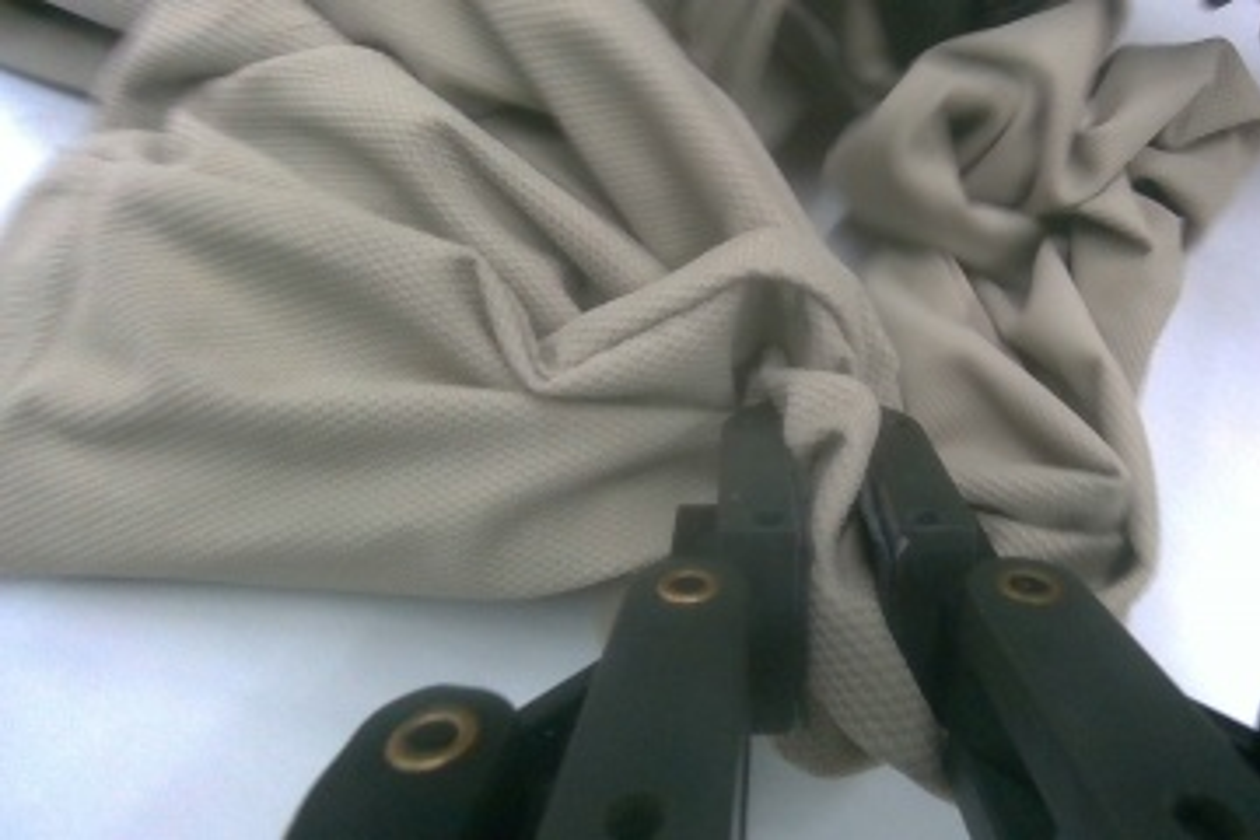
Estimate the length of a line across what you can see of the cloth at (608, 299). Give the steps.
Actual size ≈ 18.0 cm
Edges: (57, 164), (1138, 430)
Size in the image = √((1138 − 57)² + (430 − 164)²) = 1113 px
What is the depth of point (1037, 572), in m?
0.071
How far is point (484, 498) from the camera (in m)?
0.095
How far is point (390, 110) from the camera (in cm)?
10.4
